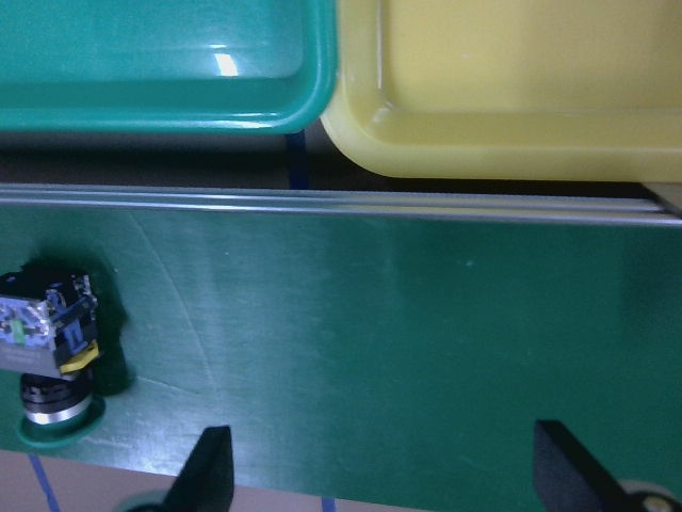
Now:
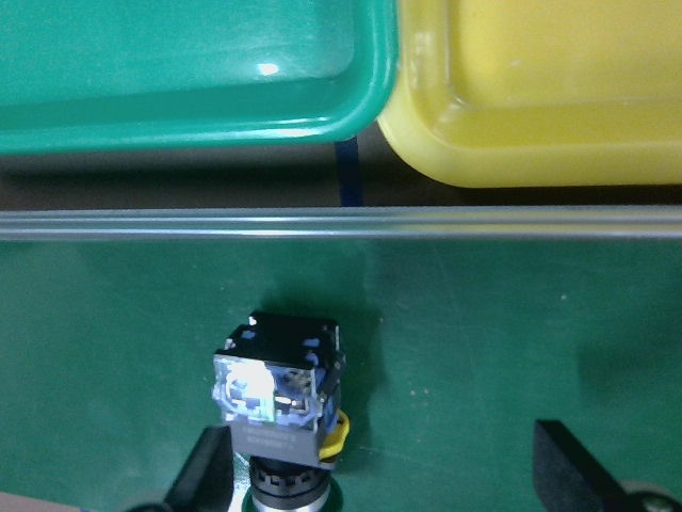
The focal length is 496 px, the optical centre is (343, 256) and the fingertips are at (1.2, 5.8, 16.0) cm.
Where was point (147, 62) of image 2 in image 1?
[118, 54]
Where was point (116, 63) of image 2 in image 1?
[90, 53]
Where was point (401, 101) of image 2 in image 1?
[339, 103]
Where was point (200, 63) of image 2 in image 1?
[167, 58]
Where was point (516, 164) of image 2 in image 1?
[431, 160]
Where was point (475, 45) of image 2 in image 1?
[403, 60]
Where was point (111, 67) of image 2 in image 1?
[84, 56]
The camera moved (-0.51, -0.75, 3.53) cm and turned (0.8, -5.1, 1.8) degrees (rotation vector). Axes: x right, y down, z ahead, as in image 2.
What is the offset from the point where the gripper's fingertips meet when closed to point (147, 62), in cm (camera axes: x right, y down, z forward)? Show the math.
Match in image 1: (118, 54)
Lens distortion: small
With the camera's turn undone = (118, 54) rotated by (-0.8, 5.1, -1.8) degrees = (165, 75)
Parallax in x = 165 - 147 = 18 px
Pixels from centre = 165 - 343 = -178 px
Depth = (focal length * move right - pixels from centre * move ahead) / parallax = (496 * (-0.51) - (-178) * 3.53) / 18 = (-252.96 - (-628.34)) / 18 = 375.38 / 18 = 20.9 cm
Right of the camera = (x - centre x) * depth / focal length = (147 - 343) * 20.9 / 496 = -8.3 cm
Down from the camera = (y - centre y) * depth / focal length = (62 - 256) * 20.9 / 496 = -8.2 cm
From the fingertips = (right, down, depth) - fingertips = (-8.3, -8.2, 20.9) - (1.2, 5.8, 16.0) = (-9.5, -14.0, 4.9) cm
Between the fingers? no
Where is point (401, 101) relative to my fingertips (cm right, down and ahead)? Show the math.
Match in image 1: (339, 103)
Lens distortion: small
With the camera's turn undone = (339, 103) rotated by (-0.8, 5.1, -1.8) degrees = (378, 110)
Parallax in x = 378 - 401 = -23 px
Pixels from centre = 378 - 343 = 35 px
Depth = (focal length * move right - pixels from centre * move ahead) / parallax = (496 * (-0.51) - 35 * 3.53) / (-23) = (-252.96 - 123.55) / (-23) = -376.51 / (-23) = 16.4 cm
Right of the camera = (x - centre x) * depth / focal length = (401 - 343) * 16.4 / 496 = 1.9 cm
Down from the camera = (y - centre y) * depth / focal length = (101 - 256) * 16.4 / 496 = -5.1 cm
From the fingertips = (right, down, depth) - fingertips = (1.9, -5.1, 16.4) - (1.2, 5.8, 16.0) = (0.7, -10.9, 0.4) cm
Between the fingers? no
